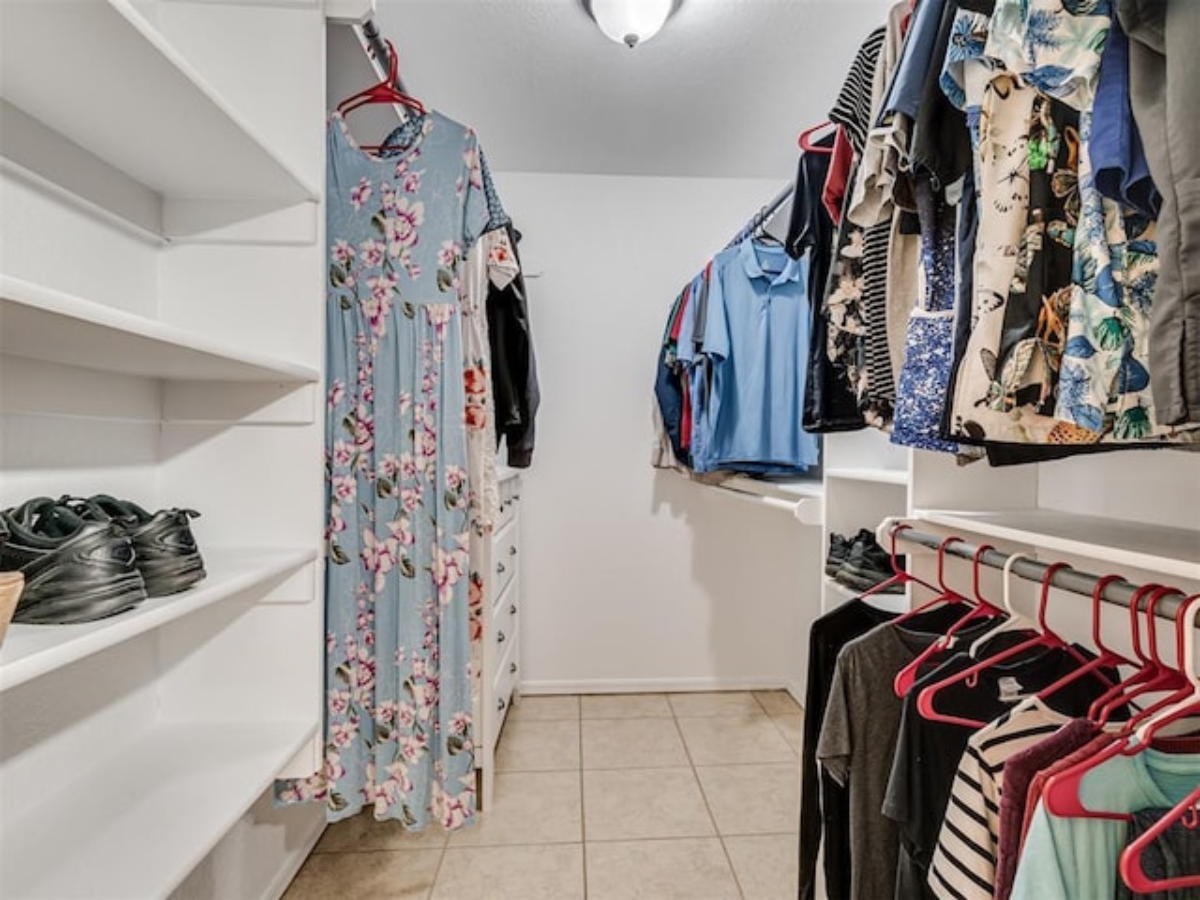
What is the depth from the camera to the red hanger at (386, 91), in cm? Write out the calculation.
Opposite edges: (387, 43), (427, 116)
Physical size parallel to the image plane: about 19.9 cm
Size in the image = sqrt((427 - 387)^2 + (116 - 43)^2) = 83 px
Focal length: about 670 px
Distance = focal length * physical size / size in the image = 670 * 19.9 / 83 = 160.6 cm
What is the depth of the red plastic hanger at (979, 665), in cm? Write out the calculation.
Opposite edges: (914, 662), (1084, 660)
Physical size parallel to the image plane: about 22.1 cm
Size in the image = sqrt((1084 - 914)^2 + (662 - 660)^2) = 170 px
Distance = focal length * physical size / size in the image = 670 * 22.1 / 170 = 87.1 cm
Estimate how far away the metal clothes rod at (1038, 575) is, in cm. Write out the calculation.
Opposite edges: (879, 528), (1199, 615)
Physical size parallel to the image plane: about 44.2 cm
Size in the image = sqrt((1199 - 879)^2 + (615 - 528)^2) = 332 px
Distance = focal length * physical size / size in the image = 670 * 44.2 / 332 = 89.2 cm
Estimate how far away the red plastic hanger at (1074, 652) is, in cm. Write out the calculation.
Opposite edges: (1064, 564), (1064, 702)
Physical size parallel to the image plane: about 16.6 cm
Size in the image = 702 - 564 = 138 px
Distance = focal length * physical size / size in the image = 670 * 16.6 / 138 = 80.6 cm
